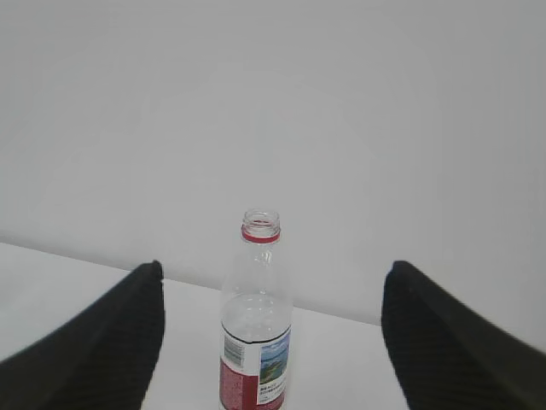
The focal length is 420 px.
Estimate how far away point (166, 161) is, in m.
0.58
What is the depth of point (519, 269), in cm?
50.8
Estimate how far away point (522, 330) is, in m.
0.53
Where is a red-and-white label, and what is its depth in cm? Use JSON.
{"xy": [252, 367], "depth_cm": 35.3}
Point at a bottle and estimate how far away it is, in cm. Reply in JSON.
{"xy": [257, 295], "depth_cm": 35.4}
